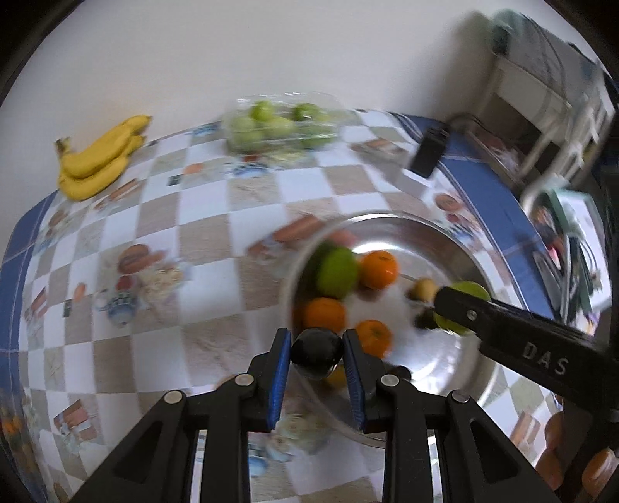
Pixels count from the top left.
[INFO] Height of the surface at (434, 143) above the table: 85 millimetres
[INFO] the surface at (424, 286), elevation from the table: 21 millimetres
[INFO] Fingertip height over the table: 80 millimetres
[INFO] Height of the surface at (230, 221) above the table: 0 millimetres
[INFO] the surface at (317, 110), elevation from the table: 30 millimetres
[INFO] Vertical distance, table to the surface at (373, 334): 32 millimetres
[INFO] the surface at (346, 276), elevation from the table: 27 millimetres
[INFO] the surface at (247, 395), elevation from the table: 126 millimetres
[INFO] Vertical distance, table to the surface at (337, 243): 20 millimetres
